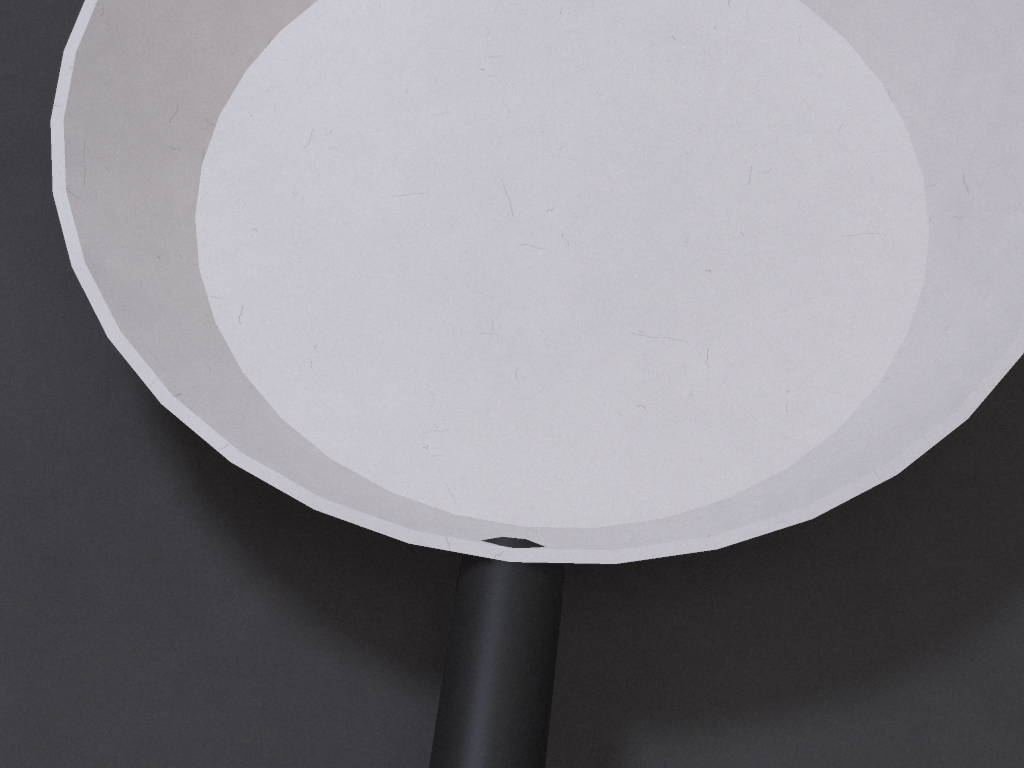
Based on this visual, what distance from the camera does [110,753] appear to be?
1.238 ft

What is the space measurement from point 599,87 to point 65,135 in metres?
0.14

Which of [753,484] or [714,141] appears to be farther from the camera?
[714,141]

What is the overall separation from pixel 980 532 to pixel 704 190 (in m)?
0.11

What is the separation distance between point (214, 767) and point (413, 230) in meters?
0.14

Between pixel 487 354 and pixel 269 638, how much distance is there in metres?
0.09

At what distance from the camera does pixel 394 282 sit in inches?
17.02

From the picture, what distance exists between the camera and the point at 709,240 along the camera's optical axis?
0.44 meters

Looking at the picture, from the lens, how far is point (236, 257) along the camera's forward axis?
0.44 metres

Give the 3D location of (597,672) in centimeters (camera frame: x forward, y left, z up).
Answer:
(38.7, -1.9, -6.4)

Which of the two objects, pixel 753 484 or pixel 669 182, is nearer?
pixel 753 484

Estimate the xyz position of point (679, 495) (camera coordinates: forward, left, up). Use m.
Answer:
(0.403, -0.039, -0.026)

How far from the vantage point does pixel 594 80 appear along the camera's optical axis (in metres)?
0.46

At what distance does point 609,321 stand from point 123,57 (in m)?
0.14

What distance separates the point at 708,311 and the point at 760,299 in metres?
0.01

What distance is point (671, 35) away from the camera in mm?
471

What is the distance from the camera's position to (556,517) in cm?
40.1

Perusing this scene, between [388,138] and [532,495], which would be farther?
[388,138]

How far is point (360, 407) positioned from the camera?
415 millimetres

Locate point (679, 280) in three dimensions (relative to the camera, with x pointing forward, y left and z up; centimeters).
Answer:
(43.3, -4.1, 2.6)

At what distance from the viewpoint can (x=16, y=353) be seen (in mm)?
427
